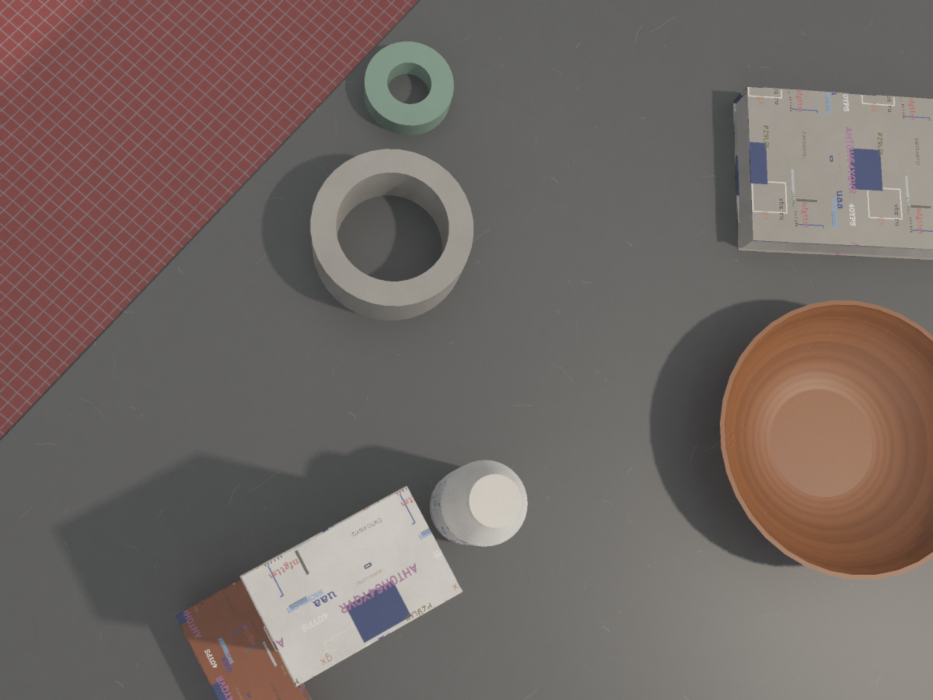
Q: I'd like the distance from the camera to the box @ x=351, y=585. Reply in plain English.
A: The depth is 0.518 meters.
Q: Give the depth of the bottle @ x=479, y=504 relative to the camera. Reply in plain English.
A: I'd estimate 0.572 meters.
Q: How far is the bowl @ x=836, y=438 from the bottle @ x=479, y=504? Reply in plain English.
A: Approximately 0.312 meters.
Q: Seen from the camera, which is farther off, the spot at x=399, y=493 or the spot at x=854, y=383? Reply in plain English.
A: The spot at x=854, y=383 is further away.
